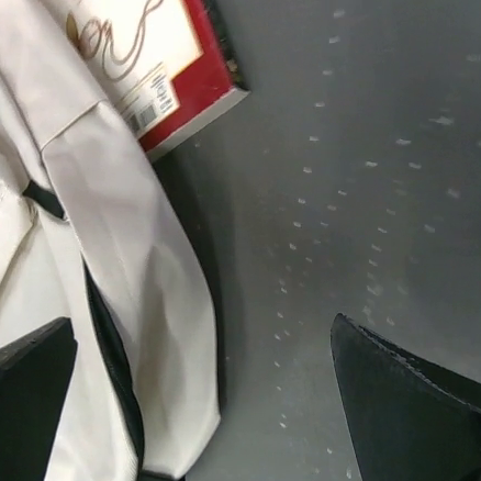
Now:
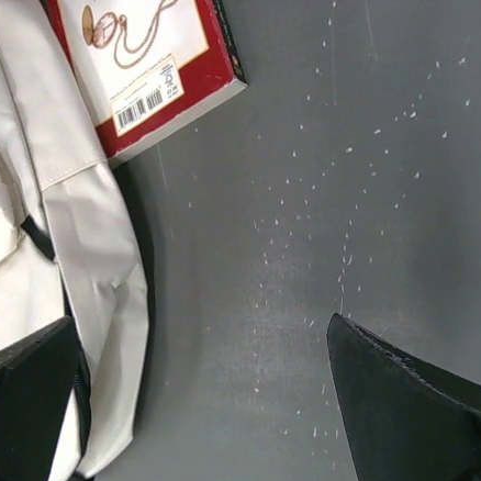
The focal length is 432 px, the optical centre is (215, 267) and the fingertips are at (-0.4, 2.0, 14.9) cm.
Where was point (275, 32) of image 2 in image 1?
[274, 29]
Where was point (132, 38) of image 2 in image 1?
[119, 47]
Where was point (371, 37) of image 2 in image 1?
[387, 29]
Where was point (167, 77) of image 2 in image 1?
[159, 90]
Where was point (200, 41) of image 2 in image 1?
[191, 46]
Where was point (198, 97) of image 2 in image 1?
[194, 110]
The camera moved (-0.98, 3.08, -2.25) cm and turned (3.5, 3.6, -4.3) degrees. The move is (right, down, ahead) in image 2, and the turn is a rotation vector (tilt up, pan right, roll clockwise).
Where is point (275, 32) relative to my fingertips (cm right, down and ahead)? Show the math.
In image 1: (274, 29)
Lens distortion: small
Corrected for the turn = (274, 29) rotated by (-3.5, -3.6, 4.3) degrees = (261, 68)
Parallax in y = 68 − 32 = 36 px
Pixels from centre = 68 − 267 = -199 px
Depth = (focal length × move down − pixels from centre × move ahead) / parallax = (432 × 3.08 − (-199) × (-2.25)) / 36 = (1330.56 − 447.75) / 36 = 882.81 / 36 = 24.5 cm
Right of the camera ≈ 3.4 cm
Down from the camera ≈ -13.5 cm
Offset = (right, down, depth) − fingertips = (3.4, -13.5, 24.5) − (-0.4, 2.0, 14.9) = (3.8, -15.5, 9.6) cm
Between the fingers? no
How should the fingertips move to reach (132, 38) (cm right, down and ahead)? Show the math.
In image 1: (119, 47)
Lens distortion: small
Corrected for the turn = (119, 47) rotated by (-3.5, -3.6, 4.3) degrees = (109, 69)
Parallax in y = 69 − 38 = 31 px
Pixels from centre = 69 − 267 = -198 px
Depth = (focal length × move down − pixels from centre × move ahead) / parallax = (432 × 3.08 − (-198) × (-2.25)) / 31 = (1330.56 − 445.5) / 31 = 885.06 / 31 = 28.6 cm
Right of the camera = (x − centre x) × depth / focal length = (132 − 215) × 28.6 / 432 = -5.5 cm
Down from the camera = (y − centre y) × depth / focal length = (38 − 267) × 28.6 / 432 = -15.2 cm
Offset = (right, down, depth) − fingertips = (-5.5, -15.2, 28.6) − (-0.4, 2.0, 14.9) = (-5.1, -17.2, 13.7) cm
Between the fingers? no
